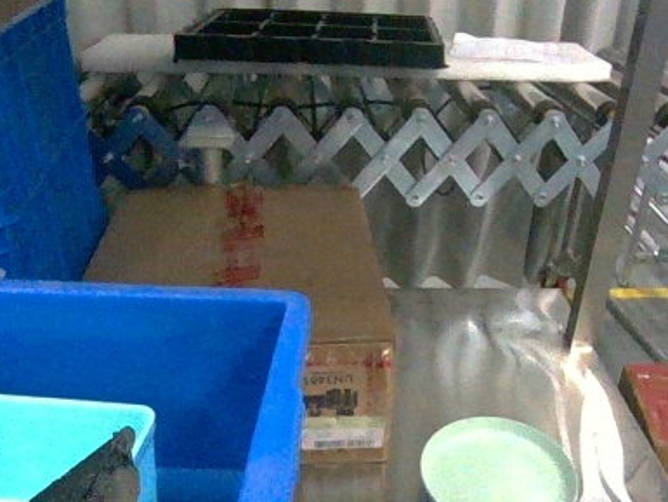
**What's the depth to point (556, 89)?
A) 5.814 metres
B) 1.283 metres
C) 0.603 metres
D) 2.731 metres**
B

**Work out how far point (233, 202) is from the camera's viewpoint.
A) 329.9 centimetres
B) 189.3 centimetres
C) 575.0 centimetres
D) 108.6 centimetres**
D

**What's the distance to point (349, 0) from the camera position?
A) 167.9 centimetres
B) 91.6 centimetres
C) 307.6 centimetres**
A

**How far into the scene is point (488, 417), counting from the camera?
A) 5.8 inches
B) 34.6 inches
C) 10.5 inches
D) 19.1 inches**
B

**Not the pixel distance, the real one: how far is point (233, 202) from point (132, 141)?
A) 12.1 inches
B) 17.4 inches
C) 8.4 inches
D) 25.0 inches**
C

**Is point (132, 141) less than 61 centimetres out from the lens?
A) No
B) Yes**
A

